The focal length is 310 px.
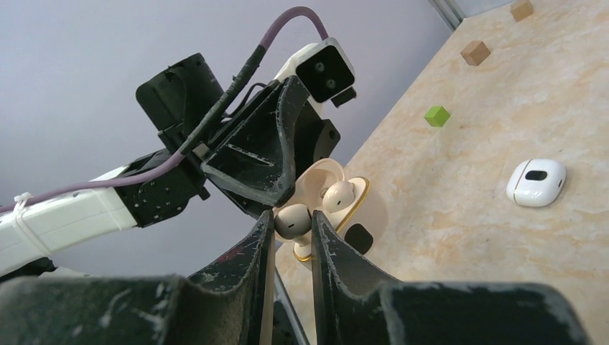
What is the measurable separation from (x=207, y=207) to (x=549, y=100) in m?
0.626

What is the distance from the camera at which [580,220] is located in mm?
275

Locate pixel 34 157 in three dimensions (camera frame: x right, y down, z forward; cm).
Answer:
(-50.1, -3.1, 56.8)

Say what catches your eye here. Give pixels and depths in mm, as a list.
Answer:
- earbud (287, 224): 139 mm
- green cube (436, 115): 514 mm
- white pod (536, 181): 302 mm

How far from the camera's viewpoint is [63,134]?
576mm

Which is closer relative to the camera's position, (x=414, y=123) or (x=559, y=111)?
(x=559, y=111)

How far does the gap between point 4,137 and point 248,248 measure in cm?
69.6

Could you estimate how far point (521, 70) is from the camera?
0.459 meters

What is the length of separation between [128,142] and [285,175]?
0.561 m

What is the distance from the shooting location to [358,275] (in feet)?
0.250

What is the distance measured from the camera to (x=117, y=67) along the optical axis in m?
0.582

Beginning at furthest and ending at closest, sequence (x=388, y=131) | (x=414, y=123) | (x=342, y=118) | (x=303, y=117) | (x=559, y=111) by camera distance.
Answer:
(x=342, y=118) → (x=388, y=131) → (x=414, y=123) → (x=559, y=111) → (x=303, y=117)

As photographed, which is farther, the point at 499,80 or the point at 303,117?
the point at 499,80

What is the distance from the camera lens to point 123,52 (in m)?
0.579

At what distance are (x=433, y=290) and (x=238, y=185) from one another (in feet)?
0.526

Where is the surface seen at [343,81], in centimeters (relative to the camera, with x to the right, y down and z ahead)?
(3.4, -8.1, 27.1)

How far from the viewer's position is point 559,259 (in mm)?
267

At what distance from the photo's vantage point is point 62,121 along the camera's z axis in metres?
0.571
